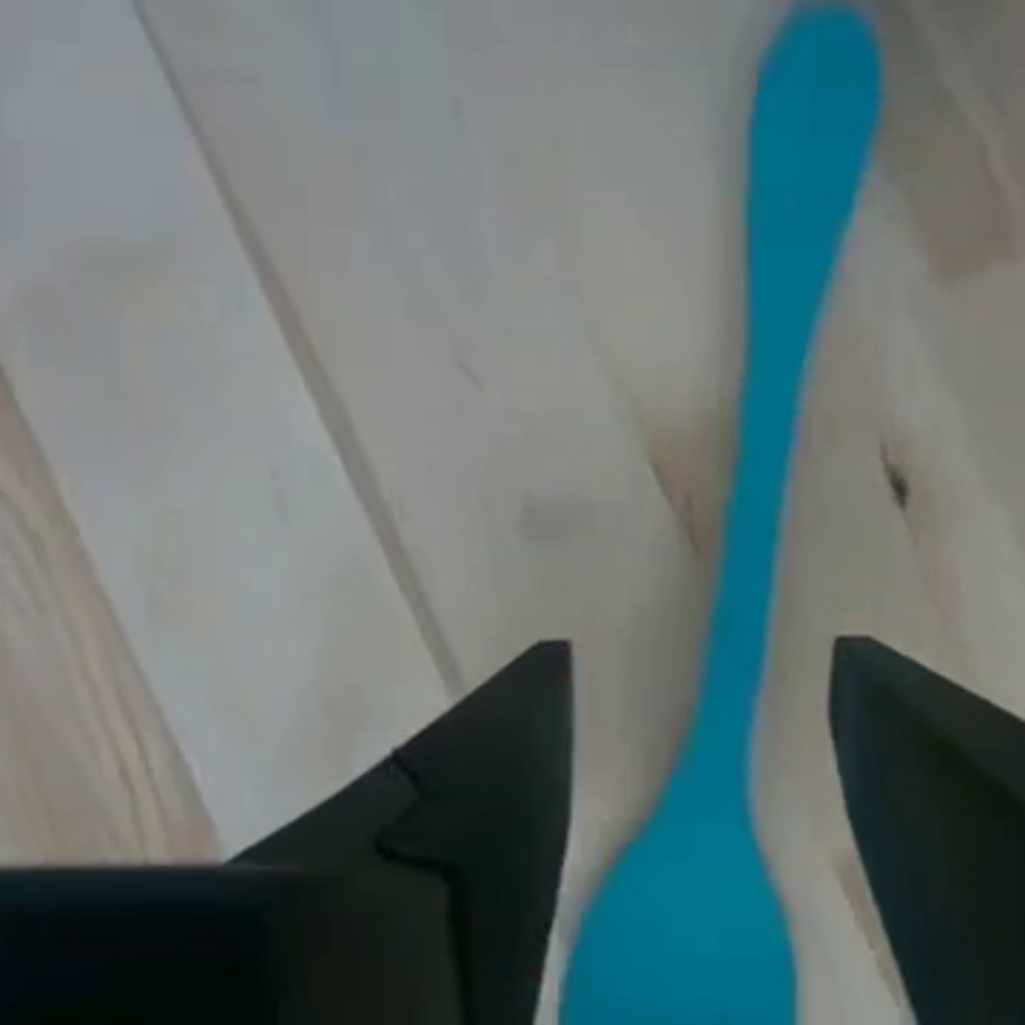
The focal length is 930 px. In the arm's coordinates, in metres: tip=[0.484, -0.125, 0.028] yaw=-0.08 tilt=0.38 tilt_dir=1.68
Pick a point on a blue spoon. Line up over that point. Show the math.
Blue spoon: at (755, 542)
Going straight down, the gripper lands at: (715, 647)
Error right in the image: about 0.007 m
Error up in the image: about 0.017 m
Image right, in the arm's axes = (cos(yaw), sin(yaw)) = (cos(-0.08), sin(-0.08)) = (0.997, -0.080)
Image up, in the arm's axes = (-sin(yaw), cos(yaw)) = (0.080, 0.997)
Move = error right * image right + error up * image up = 0.007 * (0.997, -0.080) + 0.017 * (0.080, 0.997) = (0.008, 0.016) m
Target = tip + move = (0.484, -0.125) + (0.008, 0.016) = (0.492, -0.109) m
Distance to move = sqrt(0.008^2 + 0.016^2) = 0.018 m
Already lined up (within 0.02 m)? 0.018 < 0.02, so yes
